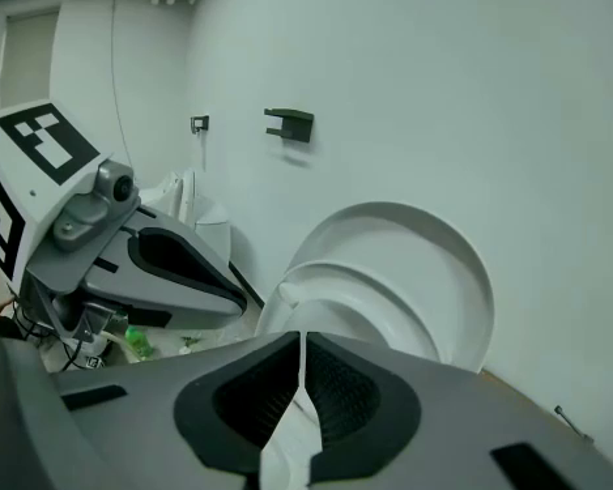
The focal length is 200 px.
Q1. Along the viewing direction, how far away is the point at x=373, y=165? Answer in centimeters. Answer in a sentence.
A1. The depth of the point at x=373, y=165 is 50.3 centimeters.

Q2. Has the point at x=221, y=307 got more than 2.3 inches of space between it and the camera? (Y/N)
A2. Y

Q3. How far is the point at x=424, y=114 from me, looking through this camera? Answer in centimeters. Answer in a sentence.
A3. Seen from the camera, the point at x=424, y=114 lies at a depth of 37.1 centimeters.

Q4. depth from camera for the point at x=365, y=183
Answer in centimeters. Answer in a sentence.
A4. The point at x=365, y=183 sits 53.6 centimeters from the camera.

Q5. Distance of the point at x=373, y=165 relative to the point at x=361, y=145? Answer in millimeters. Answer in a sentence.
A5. The distance from the point at x=361, y=145 to the point at x=373, y=165 is 69 millimeters.

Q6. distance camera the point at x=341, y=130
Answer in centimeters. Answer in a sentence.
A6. Relative to the camera, the point at x=341, y=130 sits at a depth of 54.2 centimeters.

